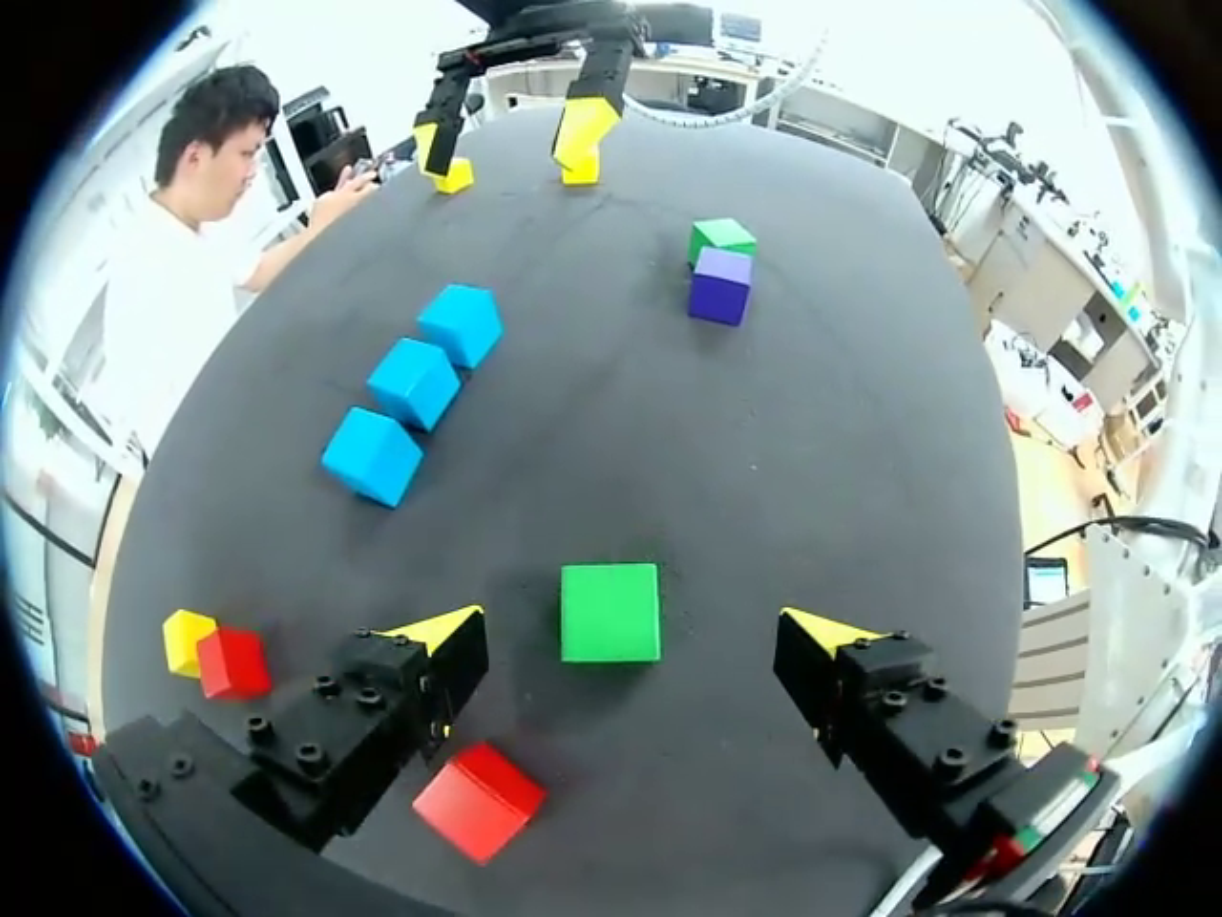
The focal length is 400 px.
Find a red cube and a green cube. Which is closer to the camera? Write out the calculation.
Red cube: at (480, 799), depth ≈ 8.7 cm
Green cube: at (611, 612), depth ≈ 11.7 cm
Comparison: 8.7 < 11.7
Closer: red cube
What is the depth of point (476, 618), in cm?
9.4
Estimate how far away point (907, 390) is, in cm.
19.5
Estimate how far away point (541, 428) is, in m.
0.180
